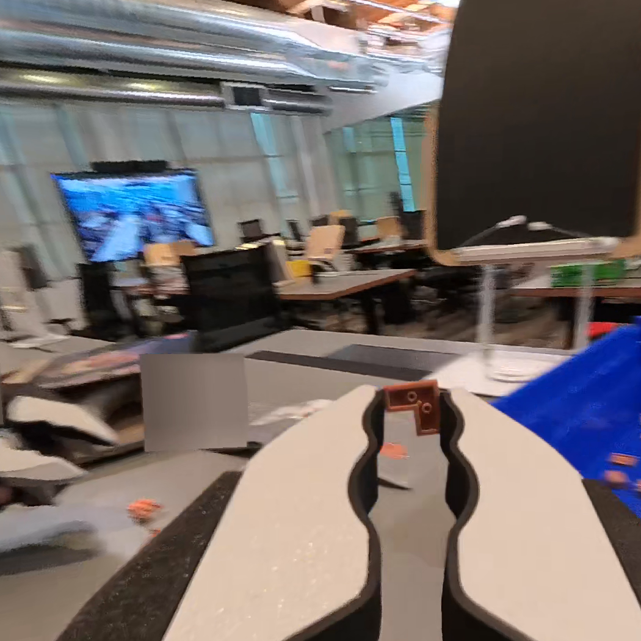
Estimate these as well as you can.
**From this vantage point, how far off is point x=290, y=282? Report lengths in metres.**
3.253

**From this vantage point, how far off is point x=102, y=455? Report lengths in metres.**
0.634

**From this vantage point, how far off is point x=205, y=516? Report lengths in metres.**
0.084

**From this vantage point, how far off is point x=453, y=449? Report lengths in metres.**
0.096

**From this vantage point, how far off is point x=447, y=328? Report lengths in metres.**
4.360

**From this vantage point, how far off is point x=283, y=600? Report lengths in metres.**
0.066

